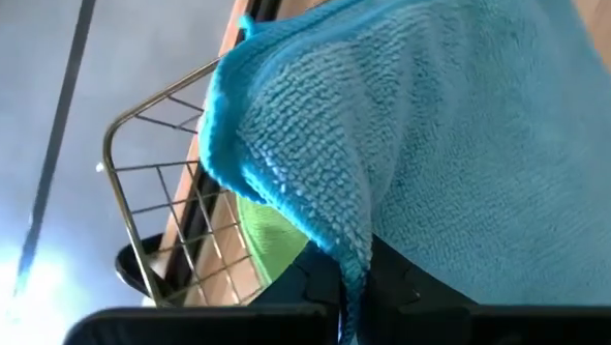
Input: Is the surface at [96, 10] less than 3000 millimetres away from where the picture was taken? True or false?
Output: True.
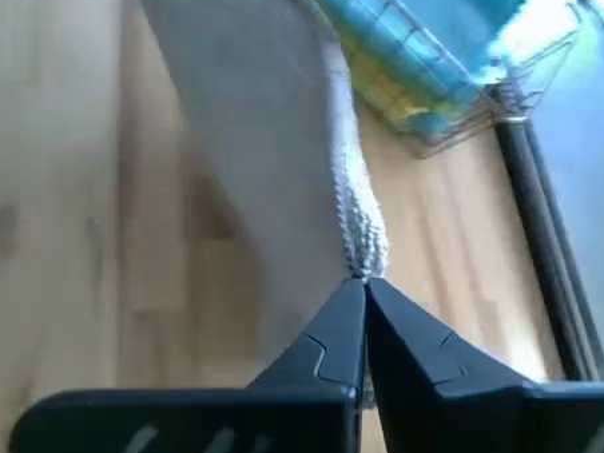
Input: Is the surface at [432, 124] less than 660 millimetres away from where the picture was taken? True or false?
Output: True.
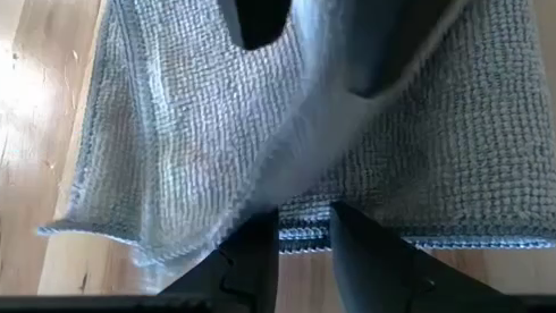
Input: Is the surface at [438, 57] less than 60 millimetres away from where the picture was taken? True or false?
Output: False.
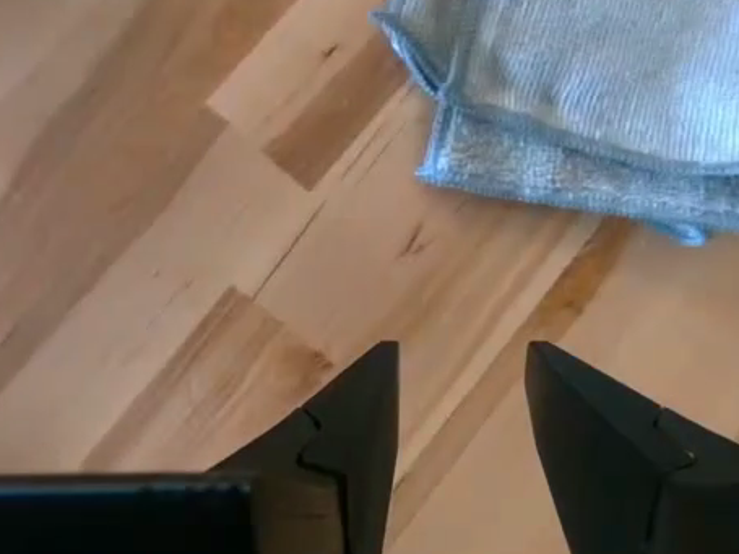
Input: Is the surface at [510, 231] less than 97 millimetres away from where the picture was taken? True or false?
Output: False.
